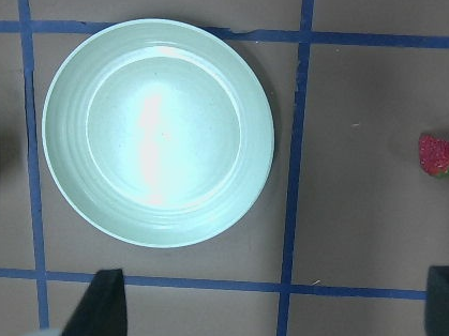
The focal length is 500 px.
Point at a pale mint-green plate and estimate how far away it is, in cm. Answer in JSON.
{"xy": [158, 123], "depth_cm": 43.5}
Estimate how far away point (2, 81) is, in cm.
43.7
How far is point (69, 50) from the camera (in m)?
0.428
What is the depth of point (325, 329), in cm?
49.2
